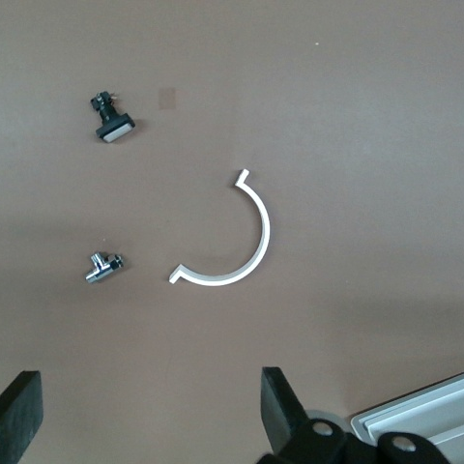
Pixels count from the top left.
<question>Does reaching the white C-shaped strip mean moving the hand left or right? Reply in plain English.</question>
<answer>To center on the white C-shaped strip, the arm must translate right.</answer>
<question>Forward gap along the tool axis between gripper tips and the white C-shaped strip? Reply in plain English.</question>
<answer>To be level with the white C-shaped strip, the gripper must still advance 38.6 cm.</answer>
